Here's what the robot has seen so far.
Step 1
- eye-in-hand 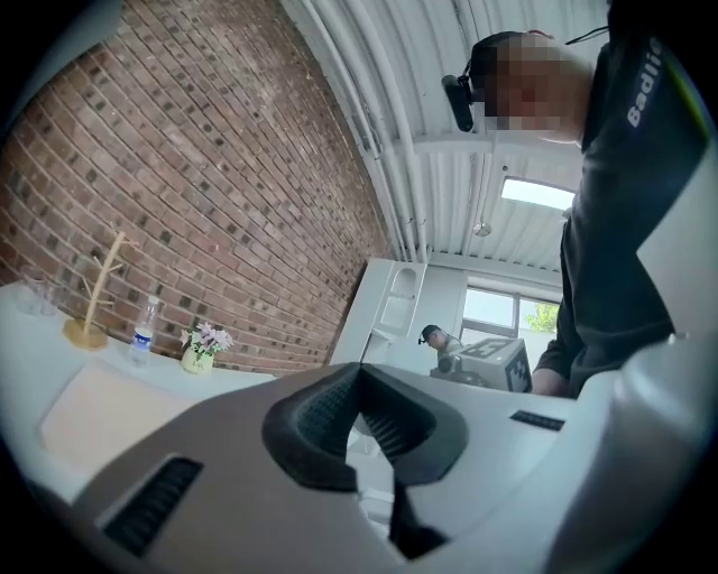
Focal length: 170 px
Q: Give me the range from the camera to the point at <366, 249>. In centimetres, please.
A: About 170.5 cm.
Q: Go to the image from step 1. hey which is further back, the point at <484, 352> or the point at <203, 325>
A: The point at <203, 325>.
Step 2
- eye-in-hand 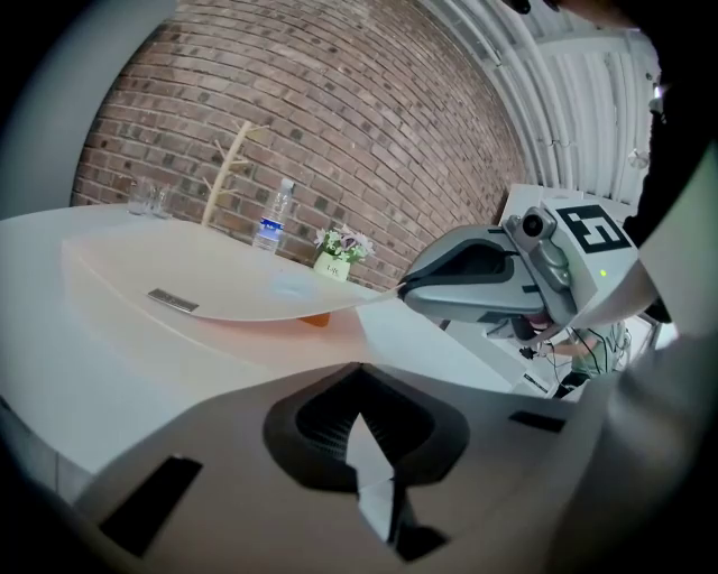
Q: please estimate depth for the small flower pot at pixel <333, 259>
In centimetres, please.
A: About 56.3 cm.
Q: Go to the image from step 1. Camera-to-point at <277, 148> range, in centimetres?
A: About 67.0 cm.
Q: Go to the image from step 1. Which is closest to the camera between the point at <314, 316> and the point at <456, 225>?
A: The point at <314, 316>.
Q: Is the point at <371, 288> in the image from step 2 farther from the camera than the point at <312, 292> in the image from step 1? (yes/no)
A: No.
